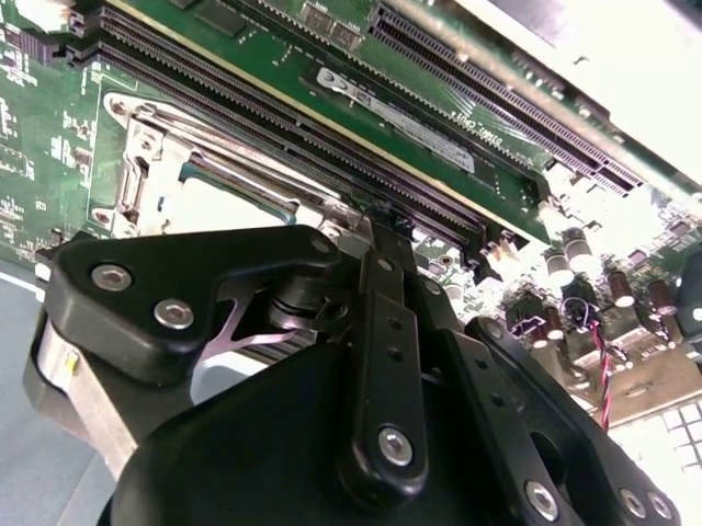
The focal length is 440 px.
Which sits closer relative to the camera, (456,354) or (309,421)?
(309,421)

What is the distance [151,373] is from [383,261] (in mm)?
72

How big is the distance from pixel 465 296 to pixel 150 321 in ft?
0.455

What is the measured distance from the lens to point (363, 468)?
58 mm

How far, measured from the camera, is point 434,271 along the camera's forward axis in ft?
0.567

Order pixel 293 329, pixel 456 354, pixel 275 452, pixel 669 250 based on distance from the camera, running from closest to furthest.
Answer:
pixel 275 452, pixel 456 354, pixel 293 329, pixel 669 250

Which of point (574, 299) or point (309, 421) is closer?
point (309, 421)

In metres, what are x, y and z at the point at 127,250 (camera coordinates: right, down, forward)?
(-0.041, -0.002, 0.080)

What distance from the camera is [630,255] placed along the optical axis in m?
0.153

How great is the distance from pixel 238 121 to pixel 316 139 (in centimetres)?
2.5

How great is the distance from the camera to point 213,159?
0.145 m

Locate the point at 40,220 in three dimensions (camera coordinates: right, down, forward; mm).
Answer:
(-133, -17, 186)

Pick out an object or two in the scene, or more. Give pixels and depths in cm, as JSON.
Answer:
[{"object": "cpu", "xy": [225, 206], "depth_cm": 15.5}]

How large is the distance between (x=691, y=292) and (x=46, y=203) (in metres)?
0.250

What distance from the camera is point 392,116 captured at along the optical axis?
112 millimetres

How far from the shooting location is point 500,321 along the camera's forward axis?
187mm

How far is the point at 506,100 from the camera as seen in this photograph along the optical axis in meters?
0.111

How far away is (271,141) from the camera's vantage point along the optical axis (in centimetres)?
13.8
